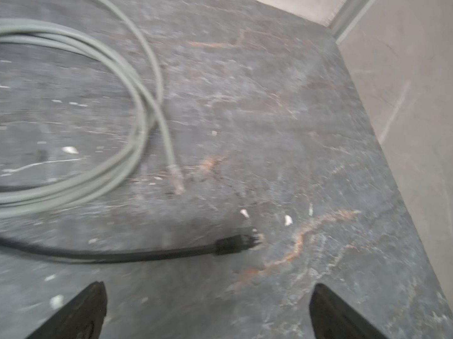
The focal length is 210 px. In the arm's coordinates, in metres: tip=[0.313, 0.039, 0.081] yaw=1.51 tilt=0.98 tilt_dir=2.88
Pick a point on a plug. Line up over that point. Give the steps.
Plug: at (237, 243)
Spot straight below the gripper: (178, 292)
Error right in the image ~ 0.046 m
Error up in the image ~ 0.034 m
Image right, in the arm's axes = (cos(yaw), sin(yaw)) = (cos(1.51), sin(1.51)) = (0.061, 0.998)
Image up, in the arm's axes = (-sin(yaw), cos(yaw)) = (-0.998, 0.061)
Move = error right * image right + error up * image up = 0.046 * (0.061, 0.998) + 0.034 * (-0.998, 0.061) = (-0.031, 0.048) m
Goal = tip + move = (0.313, 0.039) + (-0.031, 0.048) = (0.282, 0.087) m
Length of the move = sqrt((-0.031)**2 + 0.048**2) = 0.057 m
Lined up already (within 0.02 m)? 0.057 >= 0.02, so no
